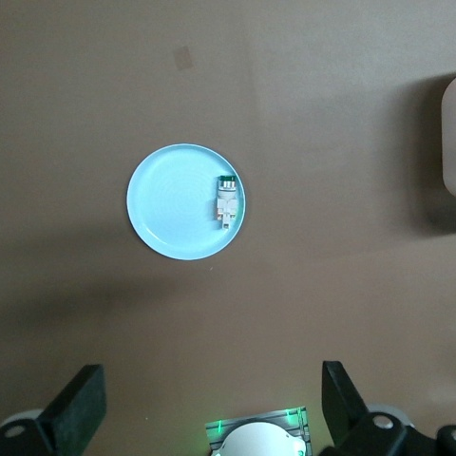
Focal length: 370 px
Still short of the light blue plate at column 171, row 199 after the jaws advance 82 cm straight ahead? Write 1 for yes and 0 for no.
0

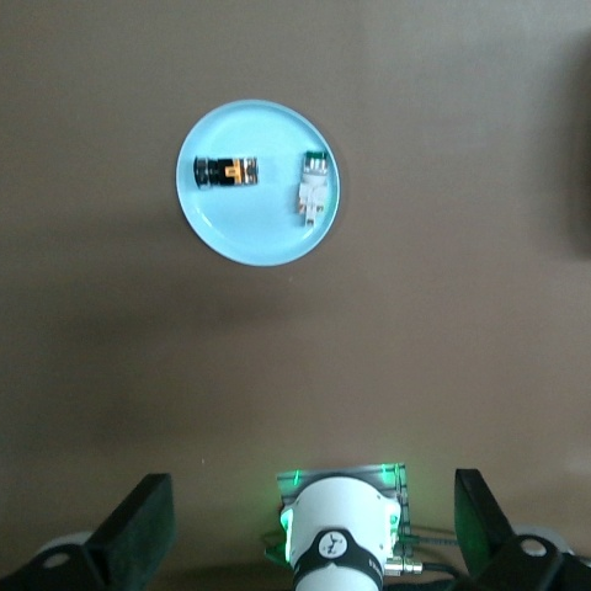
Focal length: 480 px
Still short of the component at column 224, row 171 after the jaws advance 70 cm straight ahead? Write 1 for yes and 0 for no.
0

